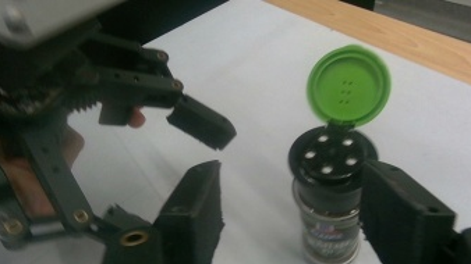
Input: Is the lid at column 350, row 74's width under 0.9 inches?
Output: No
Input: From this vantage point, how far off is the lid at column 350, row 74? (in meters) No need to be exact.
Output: 0.15 meters
